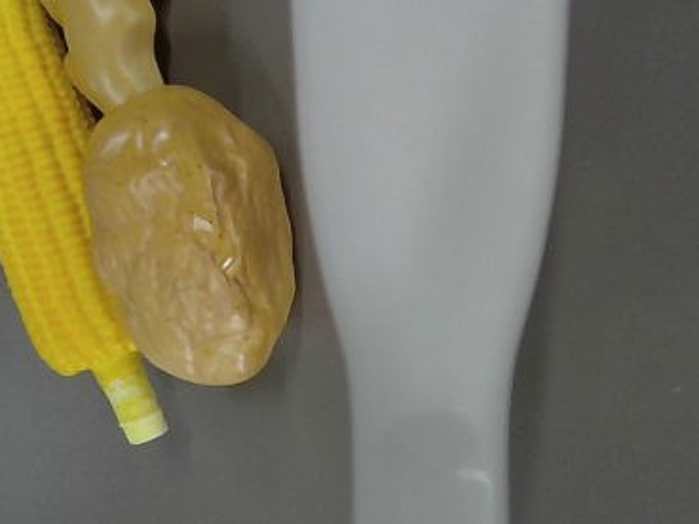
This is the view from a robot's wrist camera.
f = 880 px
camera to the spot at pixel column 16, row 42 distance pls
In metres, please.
0.295 metres
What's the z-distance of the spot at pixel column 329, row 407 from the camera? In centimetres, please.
30.3 centimetres
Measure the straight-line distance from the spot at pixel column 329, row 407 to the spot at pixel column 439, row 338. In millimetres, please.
120 millimetres
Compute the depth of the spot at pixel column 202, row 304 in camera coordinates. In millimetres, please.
258 millimetres
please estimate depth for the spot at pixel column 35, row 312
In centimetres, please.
29.6 centimetres
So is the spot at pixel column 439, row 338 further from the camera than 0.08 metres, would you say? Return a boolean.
true
